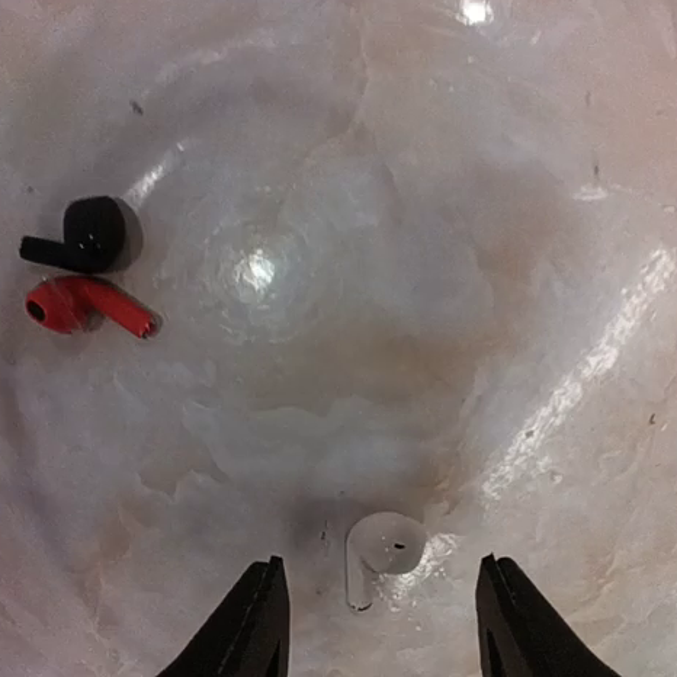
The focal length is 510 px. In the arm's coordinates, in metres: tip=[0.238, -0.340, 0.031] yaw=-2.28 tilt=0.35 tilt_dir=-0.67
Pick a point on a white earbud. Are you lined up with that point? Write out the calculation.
White earbud: pixel (388, 539)
Going straight down, the gripper lands at: (381, 528)
Gap right in the image ≈ 0.002 m
Gap up in the image ≈ -0.002 m
Image right, in the arm's axes = (cos(yaw), sin(yaw)) = (cos(-2.28), sin(-2.28)) = (-0.651, -0.759)
Image up, in the arm's axes = (-sin(yaw), cos(yaw)) = (0.759, -0.651)
Move = gap right × image right + gap up × image up = 0.002 × (-0.651, -0.759) + (-0.002) × (0.759, -0.651) = (-0.003, 0.000) m
New position = tip + move = (0.238, -0.340) + (-0.003, 0.000) = (0.235, -0.340) m
Distance to move = √((-0.003)² + 0.000²) = 0.003 m
Lined up (within 0.02 m)? 0.003 < 0.02, so yes
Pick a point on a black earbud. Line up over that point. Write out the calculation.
Black earbud: pixel (93, 220)
Going straight down, the gripper lands at: (381, 528)
Gap right in the image ≈ -0.063 m
Gap up in the image ≈ 0.075 m
Image right, in the arm's axes = (cos(yaw), sin(yaw)) = (cos(-2.28), sin(-2.28)) = (-0.651, -0.759)
Image up, in the arm's axes = (-sin(yaw), cos(yaw)) = (0.759, -0.651)
Move = gap right × image right + gap up × image up = -0.063 × (-0.651, -0.759) + 0.075 × (0.759, -0.651) = (0.098, -0.001) m
New position = tip + move = (0.238, -0.340) + (0.098, -0.001) = (0.336, -0.341) m
Distance to move = √(0.098² + (-0.001)²) = 0.098 m
Lined up before the move (within 0.02 m)? 0.098 ≥ 0.02, so no
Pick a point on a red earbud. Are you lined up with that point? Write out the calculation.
Red earbud: pixel (61, 305)
Going straight down, the gripper lands at: (381, 528)
Gap right in the image ≈ -0.072 m
Gap up in the image ≈ 0.056 m
Image right, in the arm's axes = (cos(yaw), sin(yaw)) = (cos(-2.28), sin(-2.28)) = (-0.651, -0.759)
Image up, in the arm's axes = (-sin(yaw), cos(yaw)) = (0.759, -0.651)
Move = gap right × image right + gap up × image up = -0.072 × (-0.651, -0.759) + 0.056 × (0.759, -0.651) = (0.089, 0.018) m
New position = tip + move = (0.238, -0.340) + (0.089, 0.018) = (0.327, -0.322) m
Distance to move = √(0.089² + 0.018²) = 0.091 m
Lined up (within 0.02 m)? 0.091 ≥ 0.02, so no
